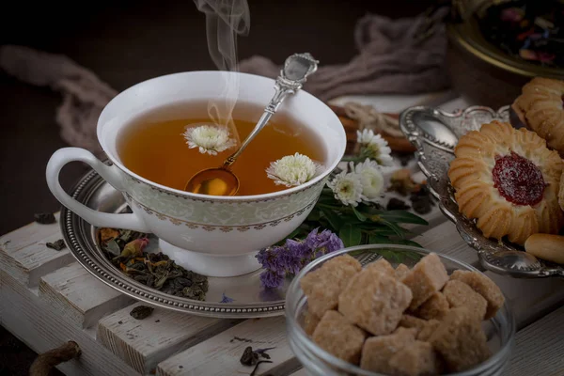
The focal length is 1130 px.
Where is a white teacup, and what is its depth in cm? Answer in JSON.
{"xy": [190, 212], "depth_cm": 43.0}
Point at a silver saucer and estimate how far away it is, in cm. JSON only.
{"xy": [140, 291], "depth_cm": 44.1}
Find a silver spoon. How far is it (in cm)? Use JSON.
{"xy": [284, 88], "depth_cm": 48.9}
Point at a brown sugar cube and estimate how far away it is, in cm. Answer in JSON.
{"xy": [374, 301], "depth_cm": 38.3}
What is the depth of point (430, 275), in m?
0.397
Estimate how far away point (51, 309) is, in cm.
46.5
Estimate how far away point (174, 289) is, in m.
0.453
